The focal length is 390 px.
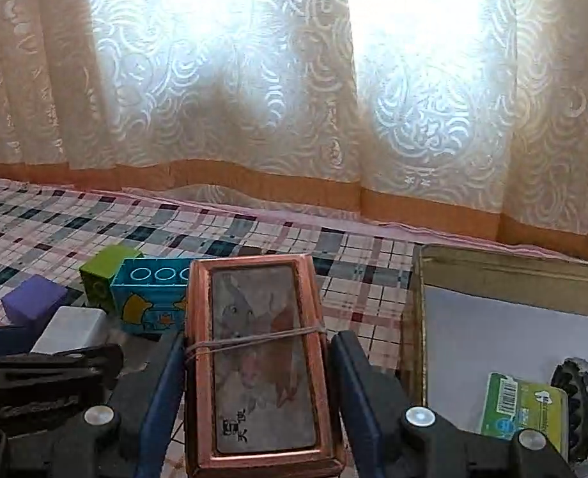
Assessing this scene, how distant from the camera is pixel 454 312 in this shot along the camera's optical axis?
24.7cm

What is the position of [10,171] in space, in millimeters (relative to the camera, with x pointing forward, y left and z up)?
(474, 424, 103)

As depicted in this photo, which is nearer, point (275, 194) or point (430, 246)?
point (430, 246)

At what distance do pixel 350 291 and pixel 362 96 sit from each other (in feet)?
0.566

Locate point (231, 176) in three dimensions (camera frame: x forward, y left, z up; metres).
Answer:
(0.419, 0.068, 0.068)

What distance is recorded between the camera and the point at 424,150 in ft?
1.091

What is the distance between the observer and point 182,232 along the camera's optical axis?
35.8 centimetres

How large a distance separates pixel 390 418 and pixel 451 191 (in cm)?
30.7

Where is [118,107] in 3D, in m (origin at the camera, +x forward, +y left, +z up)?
(0.373, 0.185, 0.141)

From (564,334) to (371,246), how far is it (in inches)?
7.13

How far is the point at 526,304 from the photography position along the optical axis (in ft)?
0.836

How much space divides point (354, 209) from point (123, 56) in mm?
282

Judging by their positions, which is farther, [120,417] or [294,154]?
[294,154]

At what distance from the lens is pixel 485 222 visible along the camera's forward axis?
0.352 meters

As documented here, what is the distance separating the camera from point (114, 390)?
0.081m

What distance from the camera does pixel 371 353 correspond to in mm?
233

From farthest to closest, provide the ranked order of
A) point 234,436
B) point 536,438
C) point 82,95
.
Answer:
point 82,95 > point 234,436 > point 536,438

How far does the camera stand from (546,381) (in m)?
0.196

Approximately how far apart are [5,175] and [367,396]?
24.31 inches

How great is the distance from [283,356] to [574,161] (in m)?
0.341

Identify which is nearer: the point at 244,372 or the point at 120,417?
the point at 120,417

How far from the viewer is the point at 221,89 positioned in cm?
38.2

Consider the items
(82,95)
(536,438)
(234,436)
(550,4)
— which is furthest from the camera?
(82,95)
